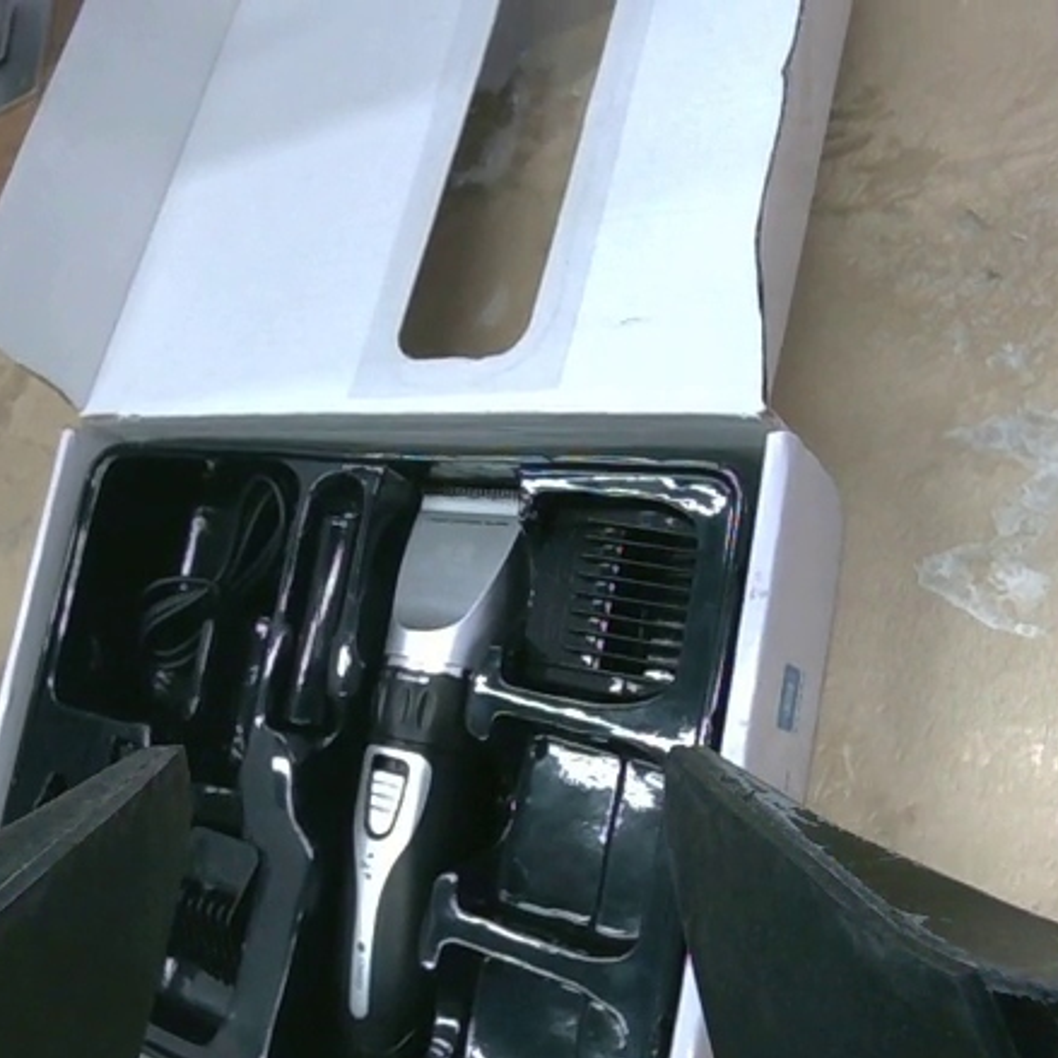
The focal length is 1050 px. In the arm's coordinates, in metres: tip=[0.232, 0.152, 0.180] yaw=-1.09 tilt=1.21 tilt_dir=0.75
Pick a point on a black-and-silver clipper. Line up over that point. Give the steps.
Black-and-silver clipper: pixel (454, 596)
Spot straight below the gripper: (787, 847)
Gap right in the picture ≈ -0.073 m
Gap up in the picture ≈ 0.071 m
Picture right, in the arm's axes = (cos(yaw), sin(yaw)) = (cos(-1.09), sin(-1.09)) = (0.462, -0.887)
Picture up, in the arm's axes = (-sin(yaw), cos(yaw)) = (0.887, 0.462)
Move = gap right × picture right + gap up × picture up = -0.073 × (0.462, -0.887) + 0.071 × (0.887, 0.462) = (0.029, 0.098) m
Target = tip + move = (0.232, 0.152) + (0.029, 0.098) = (0.261, 0.250) m
Length of the move = √(0.029² + 0.098²) = 0.102 m
Lined up before moving (within 0.02 m)? 0.102 ≥ 0.02, so no
